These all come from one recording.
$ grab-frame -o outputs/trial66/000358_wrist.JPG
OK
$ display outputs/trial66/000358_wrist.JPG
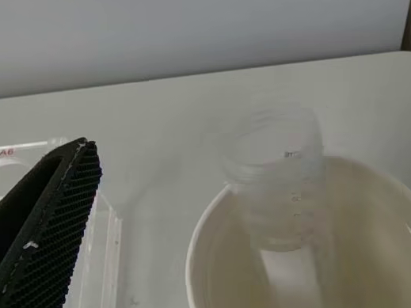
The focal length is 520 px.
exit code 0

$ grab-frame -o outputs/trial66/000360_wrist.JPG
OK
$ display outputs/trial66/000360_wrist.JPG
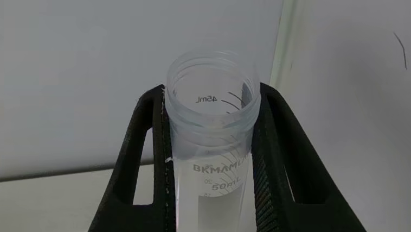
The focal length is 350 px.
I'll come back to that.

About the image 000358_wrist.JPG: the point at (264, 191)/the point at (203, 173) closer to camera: the point at (264, 191)
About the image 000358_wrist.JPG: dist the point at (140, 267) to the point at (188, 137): 0.082m
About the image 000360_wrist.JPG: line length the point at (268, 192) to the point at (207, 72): 0.064m
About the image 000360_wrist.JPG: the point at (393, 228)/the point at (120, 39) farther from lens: the point at (120, 39)
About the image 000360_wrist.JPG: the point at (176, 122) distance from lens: 0.140m
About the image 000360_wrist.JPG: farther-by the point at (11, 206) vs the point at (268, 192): 0.268m
